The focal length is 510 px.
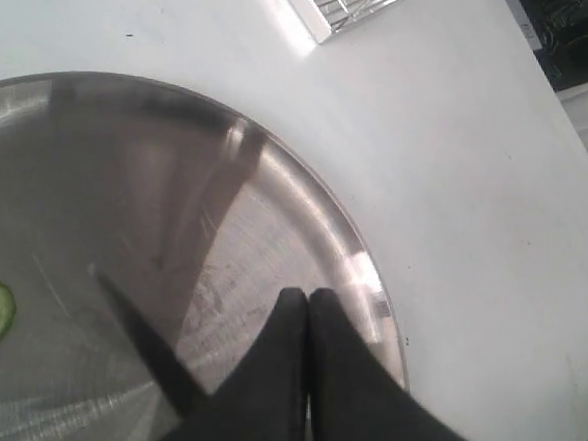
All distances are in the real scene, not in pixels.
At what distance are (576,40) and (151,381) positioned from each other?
3525mm

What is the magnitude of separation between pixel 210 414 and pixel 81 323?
145mm

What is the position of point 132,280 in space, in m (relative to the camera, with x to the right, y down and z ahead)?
(-0.067, 0.025, 0.215)

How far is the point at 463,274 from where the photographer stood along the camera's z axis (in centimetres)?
37.0

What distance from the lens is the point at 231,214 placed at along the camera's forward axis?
0.840 feet

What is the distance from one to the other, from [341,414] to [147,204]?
0.582ft

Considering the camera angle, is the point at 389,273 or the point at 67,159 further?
the point at 389,273

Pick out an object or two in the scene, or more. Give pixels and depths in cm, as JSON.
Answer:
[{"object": "dark blade", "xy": [142, 342], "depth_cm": 21.0}, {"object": "plate", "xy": [283, 202], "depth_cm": 27.1}]

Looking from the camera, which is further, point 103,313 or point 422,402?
point 422,402

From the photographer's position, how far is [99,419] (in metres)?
0.192

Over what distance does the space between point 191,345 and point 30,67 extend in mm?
136

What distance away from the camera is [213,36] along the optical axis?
29.0 cm

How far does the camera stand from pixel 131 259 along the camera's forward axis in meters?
0.217

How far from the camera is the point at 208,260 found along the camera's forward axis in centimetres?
24.1

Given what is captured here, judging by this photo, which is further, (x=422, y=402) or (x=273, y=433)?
(x=422, y=402)

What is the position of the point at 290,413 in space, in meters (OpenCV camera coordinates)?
(0.000, 0.026, 0.071)

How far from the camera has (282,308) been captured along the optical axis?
0.340 ft

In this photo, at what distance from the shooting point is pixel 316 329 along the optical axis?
3.77 inches
